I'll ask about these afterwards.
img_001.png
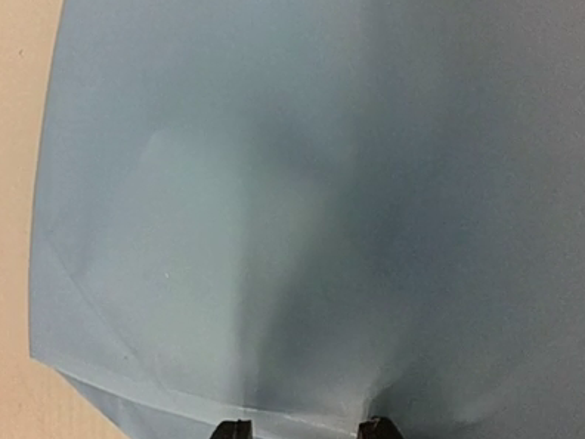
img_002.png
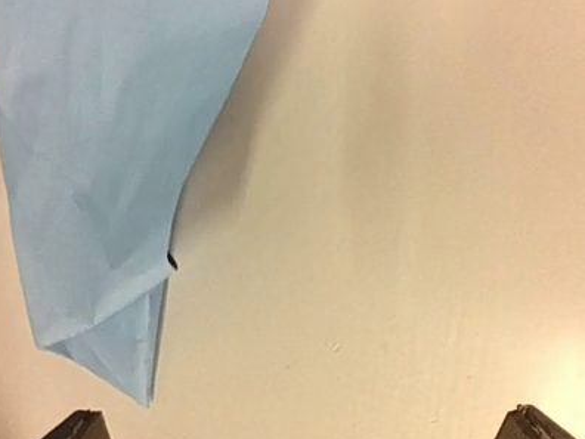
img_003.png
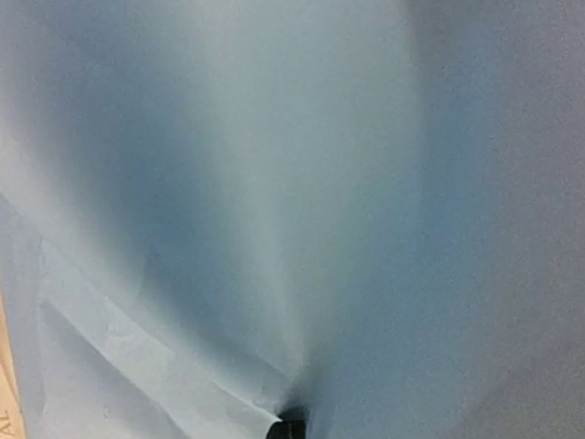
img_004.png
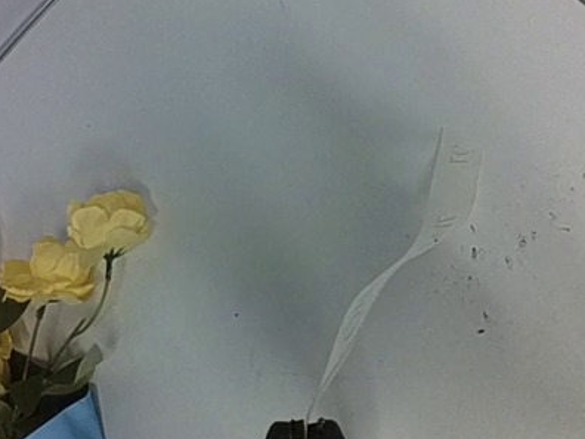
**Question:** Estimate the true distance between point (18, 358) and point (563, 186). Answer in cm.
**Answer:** ~38.5 centimeters

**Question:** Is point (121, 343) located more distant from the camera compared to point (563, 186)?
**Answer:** yes

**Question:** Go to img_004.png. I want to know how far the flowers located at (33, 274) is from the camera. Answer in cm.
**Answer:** ~29.7 centimeters

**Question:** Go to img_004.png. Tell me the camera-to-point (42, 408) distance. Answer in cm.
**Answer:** ~30.0 centimeters

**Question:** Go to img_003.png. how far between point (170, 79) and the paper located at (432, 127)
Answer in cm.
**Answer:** ~7.0 centimeters

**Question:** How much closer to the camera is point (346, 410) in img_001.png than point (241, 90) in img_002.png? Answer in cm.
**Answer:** 14.0 centimeters

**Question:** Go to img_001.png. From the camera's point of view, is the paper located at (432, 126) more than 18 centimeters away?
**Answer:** no

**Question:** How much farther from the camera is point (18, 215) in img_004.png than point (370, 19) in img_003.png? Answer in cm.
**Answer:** 26.8 centimeters

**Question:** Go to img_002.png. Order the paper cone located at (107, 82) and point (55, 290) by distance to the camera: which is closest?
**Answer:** the paper cone located at (107, 82)

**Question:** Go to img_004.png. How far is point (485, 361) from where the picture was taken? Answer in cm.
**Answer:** ~24.0 centimeters

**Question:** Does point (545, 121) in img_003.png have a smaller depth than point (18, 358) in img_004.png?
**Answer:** yes

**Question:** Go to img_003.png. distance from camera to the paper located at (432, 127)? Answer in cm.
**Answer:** ~9.7 centimeters

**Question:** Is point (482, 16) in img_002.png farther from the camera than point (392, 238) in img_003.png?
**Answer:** yes

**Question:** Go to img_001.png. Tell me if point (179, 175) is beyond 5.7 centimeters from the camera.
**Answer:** yes

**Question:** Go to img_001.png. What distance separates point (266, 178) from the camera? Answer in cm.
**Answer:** ~9.7 centimeters

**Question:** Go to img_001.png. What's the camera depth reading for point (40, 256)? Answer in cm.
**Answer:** ~12.8 centimeters

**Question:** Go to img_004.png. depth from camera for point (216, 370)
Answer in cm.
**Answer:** ~28.8 centimeters

